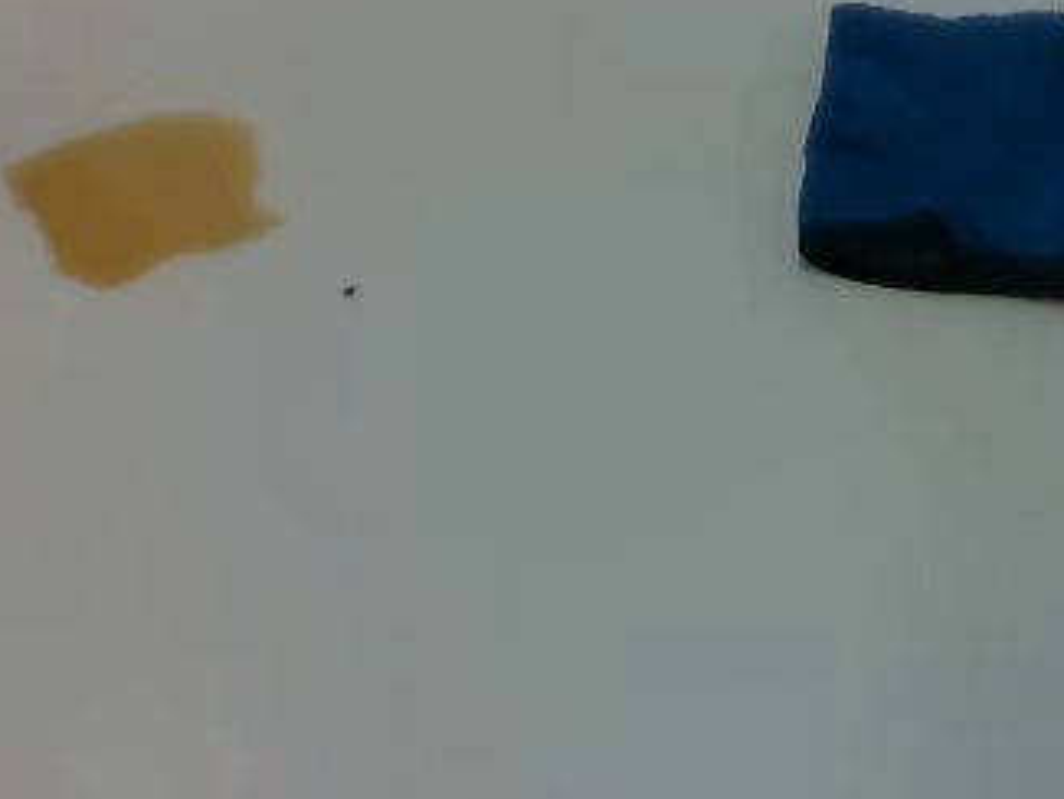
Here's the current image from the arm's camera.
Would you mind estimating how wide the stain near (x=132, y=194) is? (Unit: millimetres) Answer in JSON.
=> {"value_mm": 68}
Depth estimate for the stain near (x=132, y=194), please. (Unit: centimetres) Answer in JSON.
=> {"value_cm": 61.5}
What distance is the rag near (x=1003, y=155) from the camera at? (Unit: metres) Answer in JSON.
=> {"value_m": 0.608}
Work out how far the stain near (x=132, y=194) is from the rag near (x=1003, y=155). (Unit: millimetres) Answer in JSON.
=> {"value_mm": 267}
